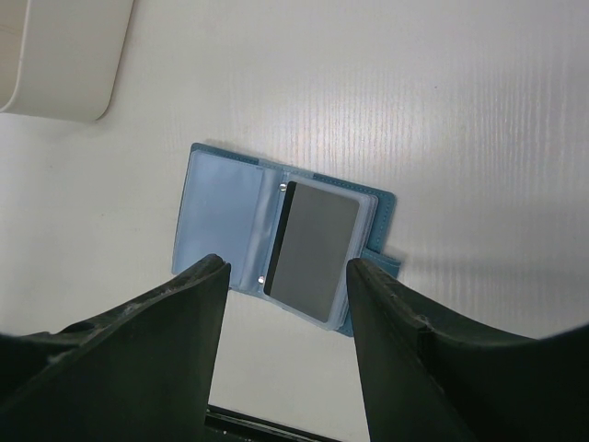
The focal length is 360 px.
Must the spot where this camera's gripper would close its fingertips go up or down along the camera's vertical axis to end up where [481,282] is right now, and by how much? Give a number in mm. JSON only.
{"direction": "down", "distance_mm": 20}

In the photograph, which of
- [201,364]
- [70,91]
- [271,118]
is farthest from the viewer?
[70,91]

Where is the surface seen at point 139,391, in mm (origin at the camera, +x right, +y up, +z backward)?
(-28, -31, -65)

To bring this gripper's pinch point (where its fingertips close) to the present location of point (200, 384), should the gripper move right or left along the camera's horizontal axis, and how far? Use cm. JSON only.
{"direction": "left", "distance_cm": 2.5}

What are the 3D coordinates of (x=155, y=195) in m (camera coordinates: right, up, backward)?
(-0.118, 0.019, -0.311)

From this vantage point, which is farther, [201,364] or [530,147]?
[530,147]

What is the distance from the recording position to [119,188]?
32.8 centimetres

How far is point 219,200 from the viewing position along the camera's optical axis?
0.262m

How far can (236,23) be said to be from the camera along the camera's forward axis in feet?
0.880

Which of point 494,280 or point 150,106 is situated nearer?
point 494,280

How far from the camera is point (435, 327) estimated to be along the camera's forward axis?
7.4 cm

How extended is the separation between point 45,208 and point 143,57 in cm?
19.3

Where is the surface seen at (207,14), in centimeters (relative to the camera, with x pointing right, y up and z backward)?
(-6.5, 15.8, -27.7)

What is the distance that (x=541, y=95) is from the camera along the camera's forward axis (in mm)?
198

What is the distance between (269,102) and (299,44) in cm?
4.5

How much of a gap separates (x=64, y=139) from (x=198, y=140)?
16.0cm

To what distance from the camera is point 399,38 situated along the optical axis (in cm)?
22.4

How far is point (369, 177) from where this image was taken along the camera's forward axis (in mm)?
239

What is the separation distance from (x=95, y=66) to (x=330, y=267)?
0.841 ft

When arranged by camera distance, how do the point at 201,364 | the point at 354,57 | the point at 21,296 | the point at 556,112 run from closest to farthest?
1. the point at 201,364
2. the point at 556,112
3. the point at 354,57
4. the point at 21,296

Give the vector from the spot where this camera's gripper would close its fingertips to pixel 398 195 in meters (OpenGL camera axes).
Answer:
(0.071, 0.033, -0.083)

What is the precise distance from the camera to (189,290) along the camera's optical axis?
3.90 inches

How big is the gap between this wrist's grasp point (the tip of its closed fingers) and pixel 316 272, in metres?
0.099

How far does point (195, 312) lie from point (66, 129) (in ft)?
1.094

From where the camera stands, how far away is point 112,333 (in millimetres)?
66

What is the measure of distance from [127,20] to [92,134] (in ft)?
0.348

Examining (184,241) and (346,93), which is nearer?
(346,93)
